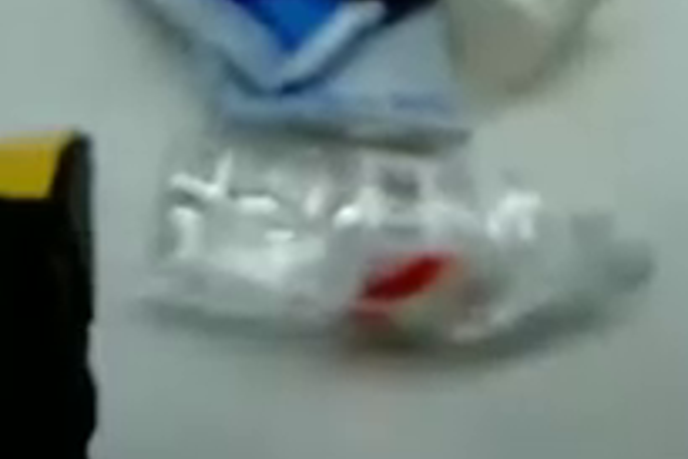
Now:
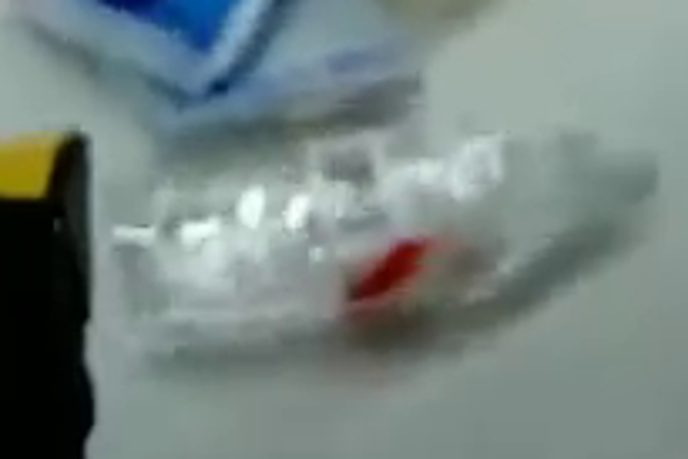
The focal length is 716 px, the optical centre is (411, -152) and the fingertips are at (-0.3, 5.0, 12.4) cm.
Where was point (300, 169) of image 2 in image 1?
[354, 173]
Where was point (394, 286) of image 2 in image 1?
[407, 295]
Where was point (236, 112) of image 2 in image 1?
[302, 115]
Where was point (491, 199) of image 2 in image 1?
[516, 252]
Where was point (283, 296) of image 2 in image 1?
[310, 279]
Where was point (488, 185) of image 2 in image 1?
[516, 241]
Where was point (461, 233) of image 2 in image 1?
[480, 262]
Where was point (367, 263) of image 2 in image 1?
[391, 263]
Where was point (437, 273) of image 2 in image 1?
[446, 295]
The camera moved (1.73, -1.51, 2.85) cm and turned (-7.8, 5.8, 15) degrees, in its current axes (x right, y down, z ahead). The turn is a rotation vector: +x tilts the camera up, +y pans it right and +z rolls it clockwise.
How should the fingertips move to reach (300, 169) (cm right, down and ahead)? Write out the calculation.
In image 1: (354, 173)
Lens distortion: large, but it mostly cancels out here
Without the rotation = (354, 173) rotated by (7.8, -5.8, -15) degrees = (356, 77)
Disparity in y = 77 - 169 = -92 px
Pixels from centre = 77 - (-152) = 229 px
Depth = (focal length · move down - pixels from centre · move ahead) / disparity = (716 · (-1.51) - 229 · 2.85) / (-92) = (-1081.16 - 652.65) / (-92) = -1733.81 / (-92) = 18.8 cm
Right of the camera ≈ -3.2 cm
Down from the camera ≈ 9.2 cm
From the fingertips = (right, down, depth) - fingertips = (-3.2, 9.2, 18.8) - (-0.3, 5.0, 12.4) = (-2.9, 4.2, 6.4) cm
Between the fingers? no
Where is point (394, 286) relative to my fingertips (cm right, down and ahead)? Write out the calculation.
In image 1: (407, 295)
Lens distortion: large, but it mostly cancels out here
Without the rotation = (407, 295) rotated by (7.8, -5.8, -15) degrees = (434, 166)
Disparity in y = 166 - 286 = -120 px
Pixels from centre = 166 - (-152) = 318 px
Depth = (focal length · move down - pixels from centre · move ahead) / disparity = (716 · (-1.51) - 318 · 2.85) / (-120) = (-1081.16 - 906.3) / (-120) = -1987.46 / (-120) = 16.6 cm
Right of the camera ≈ -0.5 cm
Down from the camera ≈ 11.8 cm
From the fingertips = (right, down, depth) - fingertips = (-0.5, 11.8, 16.6) - (-0.3, 5.0, 12.4) = (-0.2, 6.8, 4.2) cm
Between the fingers? no
